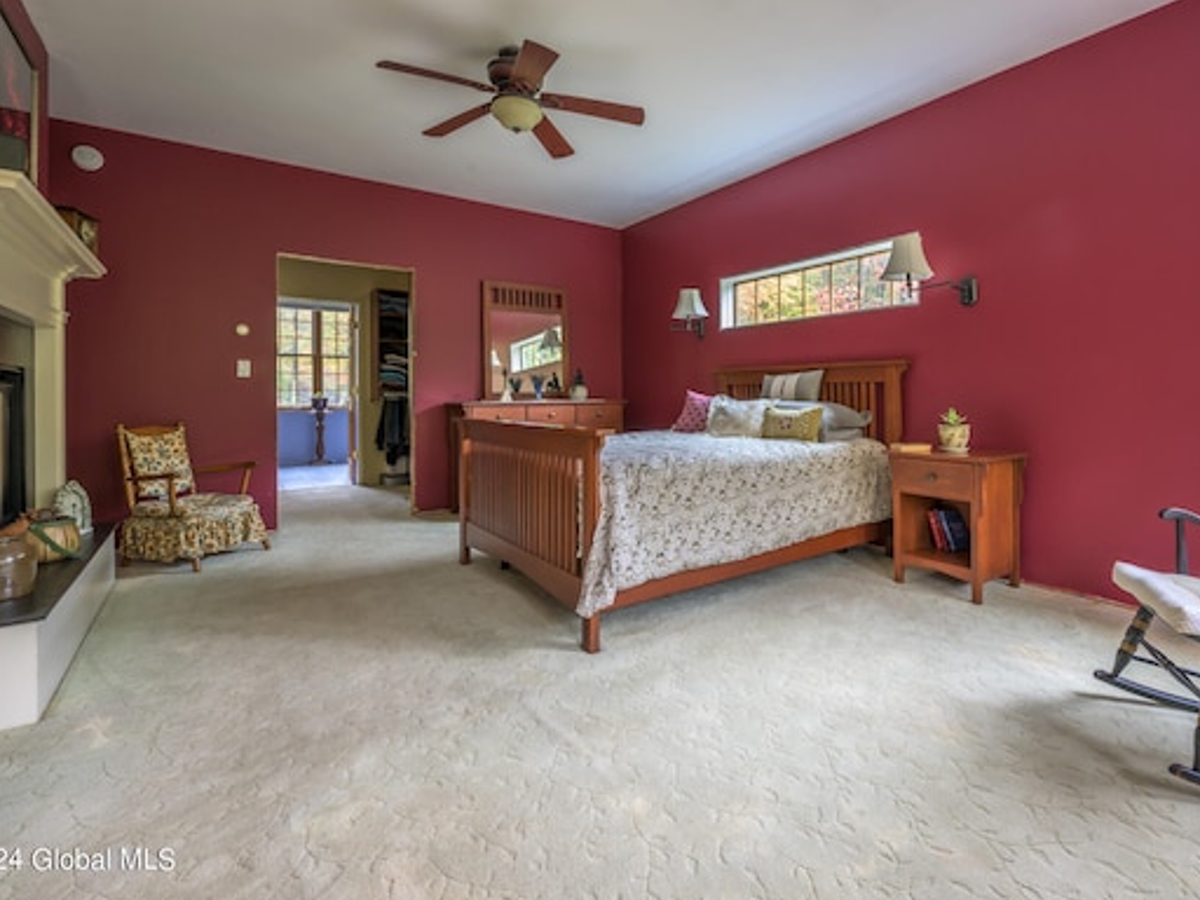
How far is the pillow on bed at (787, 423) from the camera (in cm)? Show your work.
Opposite edges: (761, 422), (822, 424)
Real span: about 37.7 cm
Span in pixels = sqrt((822 - 761)^2 + (424 - 422)^2) = 61 px
Focal length: about 600 px
Depth = focal length * real span / span in pixels = 600 * 37.7 / 61 = 370.8 cm
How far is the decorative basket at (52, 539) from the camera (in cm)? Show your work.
Opposite edges: (31, 535), (82, 535)
Real span: about 20.5 cm
Span in pixels = 82 - 31 = 51 px
Depth = focal length * real span / span in pixels = 600 * 20.5 / 51 = 241.2 cm
